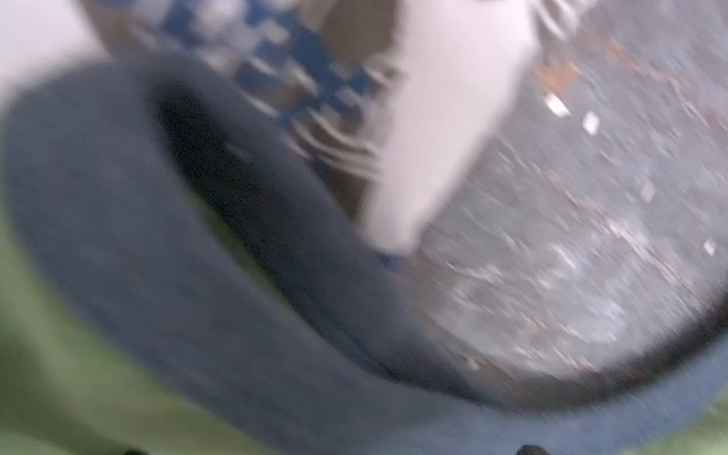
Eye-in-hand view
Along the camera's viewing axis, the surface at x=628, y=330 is 15 cm out.
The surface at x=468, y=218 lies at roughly 12 cm from the camera.
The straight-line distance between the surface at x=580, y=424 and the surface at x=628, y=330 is 3 cm.
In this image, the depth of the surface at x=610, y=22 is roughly 14 cm.
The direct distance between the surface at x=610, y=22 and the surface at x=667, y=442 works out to 14 cm.
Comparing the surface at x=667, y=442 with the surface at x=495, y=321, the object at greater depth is the surface at x=667, y=442.
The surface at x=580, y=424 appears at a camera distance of 14 cm.
